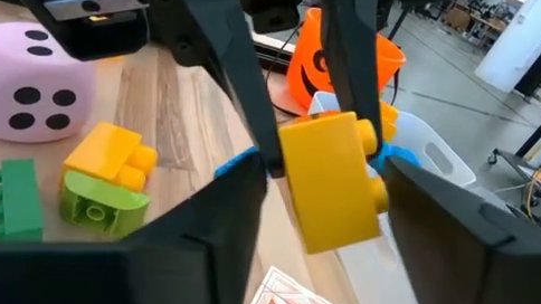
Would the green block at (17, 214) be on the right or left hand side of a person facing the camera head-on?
Right.
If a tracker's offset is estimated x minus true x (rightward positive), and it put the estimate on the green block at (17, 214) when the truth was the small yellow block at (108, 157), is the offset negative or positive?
Negative.
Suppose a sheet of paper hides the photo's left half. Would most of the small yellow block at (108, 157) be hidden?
Yes.
